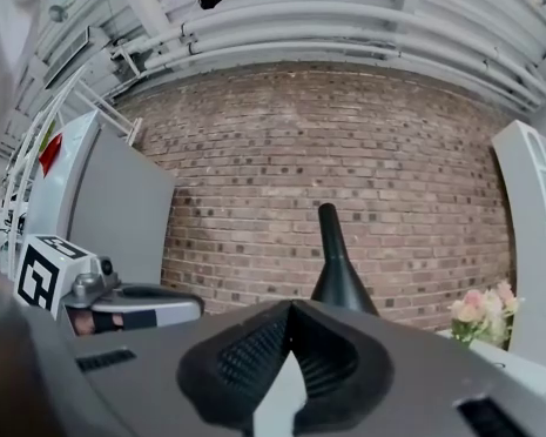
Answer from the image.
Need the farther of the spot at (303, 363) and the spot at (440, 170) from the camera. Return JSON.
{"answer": "spot at (440, 170)"}
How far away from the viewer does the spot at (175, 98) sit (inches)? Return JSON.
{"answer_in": 47.9}
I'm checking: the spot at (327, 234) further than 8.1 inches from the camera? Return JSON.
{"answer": true}
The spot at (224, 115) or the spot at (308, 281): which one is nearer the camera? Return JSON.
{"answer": "spot at (308, 281)"}
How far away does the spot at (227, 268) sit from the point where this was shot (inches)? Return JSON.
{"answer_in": 33.9}
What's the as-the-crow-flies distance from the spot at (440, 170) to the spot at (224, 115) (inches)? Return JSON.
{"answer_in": 55.1}
